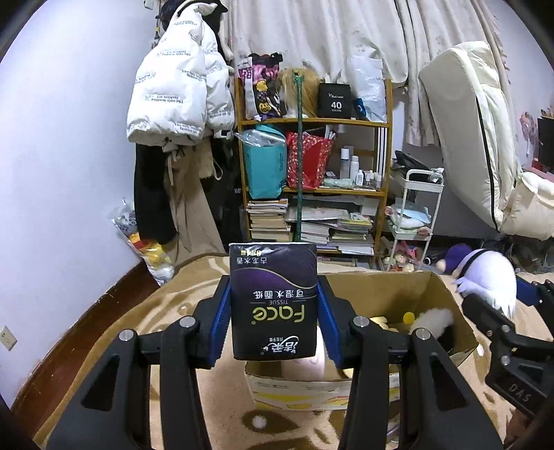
> The spot at pixel (x=199, y=354) from the dark tissue pack located at (x=273, y=301), distance in centimeters?
About 4.6 cm.
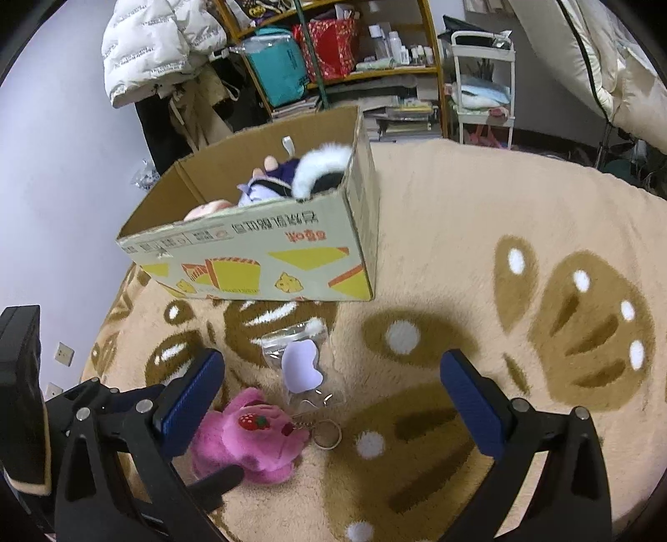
> The cardboard box located at (x=271, y=259) from the spot at pixel (x=375, y=397), distance in centimeters?
About 12.6 cm.
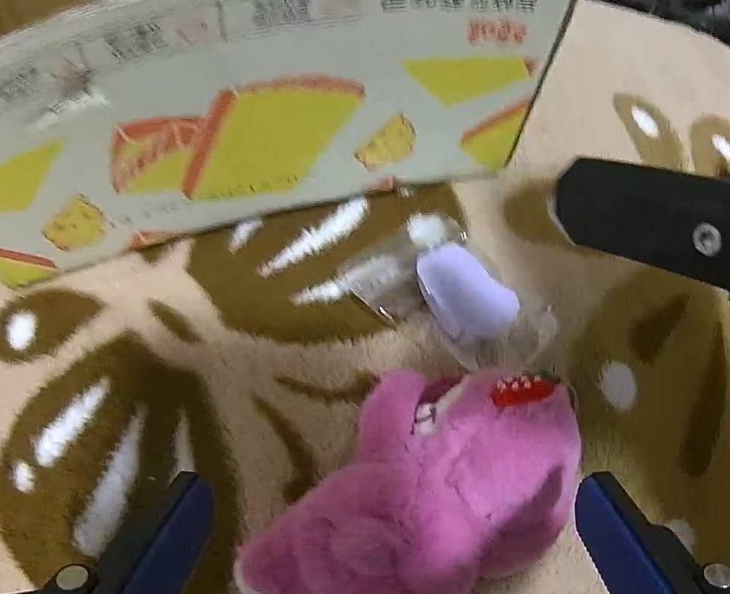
> The spot at pixel (x=672, y=188) from the spot at pixel (x=301, y=19), distance in centimeters?
About 10.9 cm.
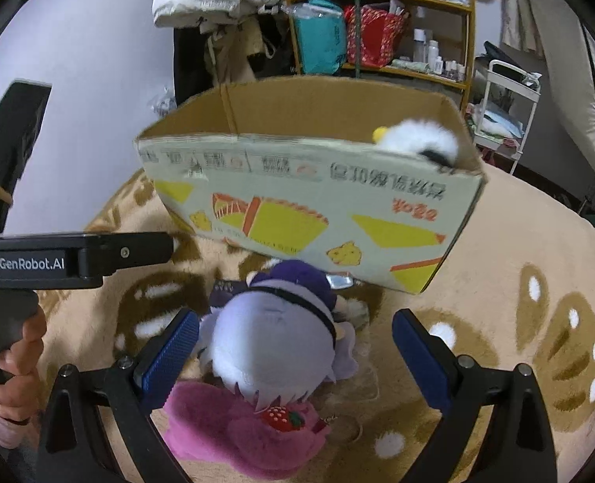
> The plush doll located at (x=273, y=347) from the spot at pixel (x=307, y=232), distance in centimeters?
About 8.0 cm.
